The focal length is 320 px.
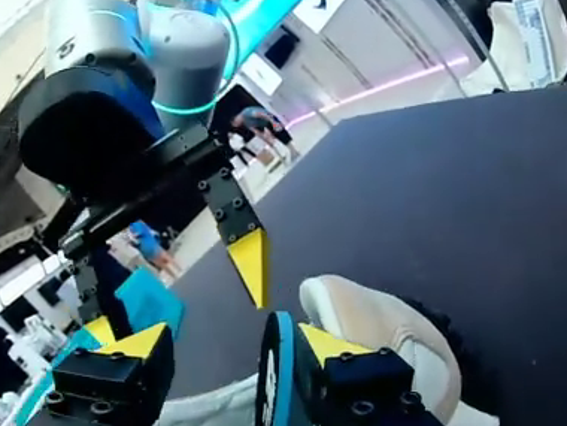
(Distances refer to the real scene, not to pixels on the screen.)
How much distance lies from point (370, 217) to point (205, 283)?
0.467 meters

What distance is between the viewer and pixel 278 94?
216.76 inches

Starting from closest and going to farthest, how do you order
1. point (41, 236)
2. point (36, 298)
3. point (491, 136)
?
point (491, 136) → point (36, 298) → point (41, 236)

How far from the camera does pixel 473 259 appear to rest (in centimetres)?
21.0

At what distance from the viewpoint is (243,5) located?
1.208 meters

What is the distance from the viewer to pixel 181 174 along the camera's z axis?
0.586 feet

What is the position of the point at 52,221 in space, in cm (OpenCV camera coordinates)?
(-548.2, 24.8, 611.2)

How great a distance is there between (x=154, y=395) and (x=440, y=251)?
0.239 m

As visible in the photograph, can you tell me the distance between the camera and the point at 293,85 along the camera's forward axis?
5.309 meters

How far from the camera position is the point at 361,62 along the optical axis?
4.083 metres

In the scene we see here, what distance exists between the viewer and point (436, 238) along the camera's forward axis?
26.4 centimetres

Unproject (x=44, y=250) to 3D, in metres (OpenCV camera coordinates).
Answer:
(-5.743, 0.961, 6.016)

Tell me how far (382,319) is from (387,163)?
39.4 cm

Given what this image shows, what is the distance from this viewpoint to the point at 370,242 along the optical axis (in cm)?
34.5

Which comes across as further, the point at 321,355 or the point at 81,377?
the point at 321,355

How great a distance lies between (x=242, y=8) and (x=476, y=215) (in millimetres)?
1392

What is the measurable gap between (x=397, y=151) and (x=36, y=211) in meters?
8.006

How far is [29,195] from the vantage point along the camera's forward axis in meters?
5.697

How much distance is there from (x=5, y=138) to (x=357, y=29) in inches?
264.73

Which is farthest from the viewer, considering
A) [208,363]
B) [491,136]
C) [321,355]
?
[208,363]

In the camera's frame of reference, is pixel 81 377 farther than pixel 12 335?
No

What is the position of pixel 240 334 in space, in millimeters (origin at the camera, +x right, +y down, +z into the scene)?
(-53, 161, 396)
